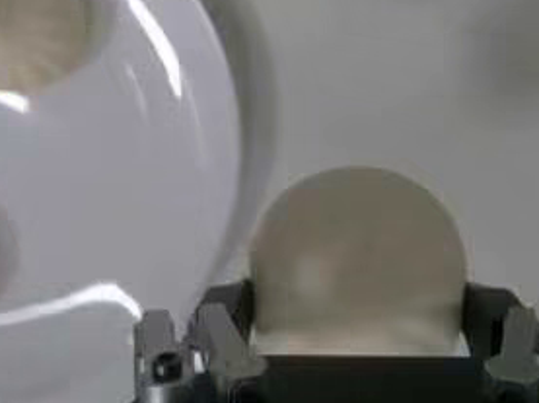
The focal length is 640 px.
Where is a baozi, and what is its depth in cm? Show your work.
Pixel: (355, 261)
Edges: (250, 260), (466, 260)
Apparent size = 466 - 250 = 216 px
Actual size: about 7.7 cm
Distance = focal length * actual size / apparent size = 640 * 7.7 / 216 = 22.8 cm
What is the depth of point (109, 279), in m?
0.43
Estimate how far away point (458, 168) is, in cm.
47.8
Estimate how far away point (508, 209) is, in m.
0.49
